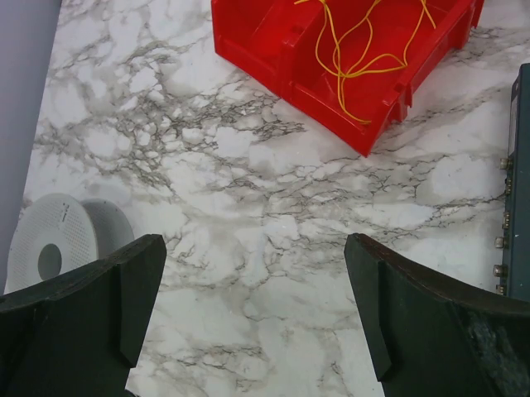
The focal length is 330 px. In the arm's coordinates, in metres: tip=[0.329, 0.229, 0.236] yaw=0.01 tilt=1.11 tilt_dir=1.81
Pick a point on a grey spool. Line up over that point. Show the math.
Grey spool: at (63, 233)
Going straight down, the gripper lands at: (351, 253)
Offset right in the image: about -0.379 m
Offset up in the image: about 0.034 m
Image right, in the arm's axes = (cos(yaw), sin(yaw)) = (cos(0.01), sin(0.01)) = (1.000, 0.010)
Image up, in the arm's axes = (-sin(yaw), cos(yaw)) = (-0.010, 1.000)
Move = offset right * image right + offset up * image up = -0.379 * (1.000, 0.010) + 0.034 * (-0.010, 1.000) = (-0.379, 0.030) m
Goal = tip + move = (0.329, 0.229) + (-0.379, 0.030) = (-0.050, 0.259) m
Distance to move = sqrt((-0.379)^2 + 0.030^2) = 0.380 m
Lined up before the move (within 0.02 m)? 0.380 >= 0.02, so no
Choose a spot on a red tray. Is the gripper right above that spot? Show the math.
Red tray: at (266, 36)
Going straight down, the gripper lands at: (351, 253)
Offset right in the image: about -0.087 m
Offset up in the image: about 0.277 m
Image right, in the arm's axes = (cos(yaw), sin(yaw)) = (cos(0.01), sin(0.01)) = (1.000, 0.010)
Image up, in the arm's axes = (-sin(yaw), cos(yaw)) = (-0.010, 1.000)
Move = offset right * image right + offset up * image up = -0.087 * (1.000, 0.010) + 0.277 * (-0.010, 1.000) = (-0.090, 0.276) m
Goal = tip + move = (0.329, 0.229) + (-0.090, 0.276) = (0.239, 0.505) m
Distance to move = sqrt((-0.090)^2 + 0.276^2) = 0.290 m
Lined up (within 0.02 m)? 0.290 >= 0.02, so no
